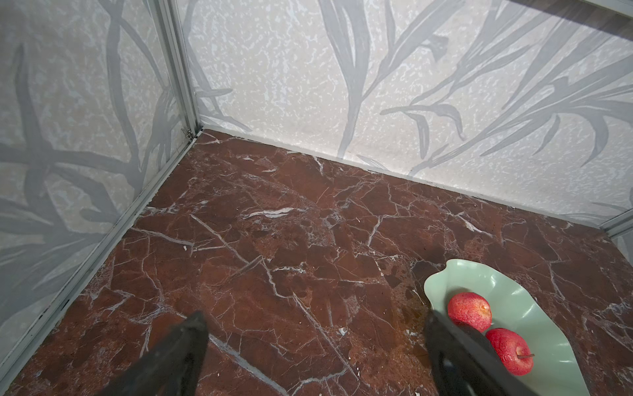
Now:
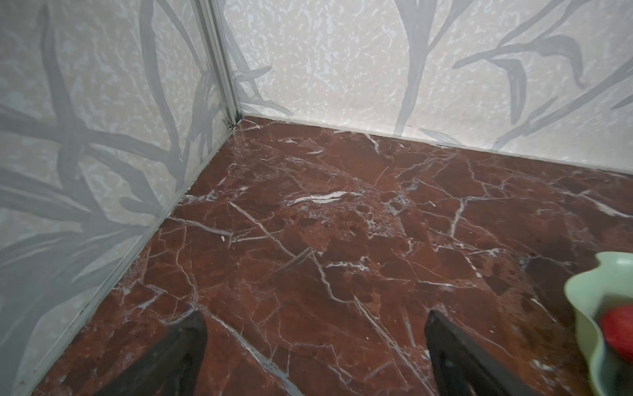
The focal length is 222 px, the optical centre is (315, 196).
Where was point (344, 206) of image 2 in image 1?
[291, 220]
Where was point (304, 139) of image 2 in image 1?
[260, 157]
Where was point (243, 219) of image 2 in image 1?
[203, 231]
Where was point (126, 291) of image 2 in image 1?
[93, 296]
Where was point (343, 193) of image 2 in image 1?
[291, 209]
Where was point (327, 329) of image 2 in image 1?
[271, 318]
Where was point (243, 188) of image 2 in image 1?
[203, 202]
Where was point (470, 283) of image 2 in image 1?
[376, 280]
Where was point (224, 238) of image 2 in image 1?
[186, 247]
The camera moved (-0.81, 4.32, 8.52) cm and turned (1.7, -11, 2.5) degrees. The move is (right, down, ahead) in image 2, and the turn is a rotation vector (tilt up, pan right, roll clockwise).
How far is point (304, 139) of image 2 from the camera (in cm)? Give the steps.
Match in image 1: (260, 157)
Lens distortion: small
Without the rotation = (260, 157) rotated by (-1.7, 11, -2.5) degrees = (302, 166)
Shift in y = 166 - 139 = 27 px
Pixels from centre = 166 - 196 = -30 px
Depth = (focal length * move down - pixels from centre * move ahead) / shift = (222 * 4.32 - (-30) * 8.52) / 27 = (959.04 - (-255.6)) / 27 = 1214.64 / 27 = 45.0 cm
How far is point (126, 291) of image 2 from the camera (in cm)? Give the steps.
Match in image 1: (93, 296)
Lens distortion: small, but non-square pixels can throw off triangulation
Estimated depth: about 26.5 cm
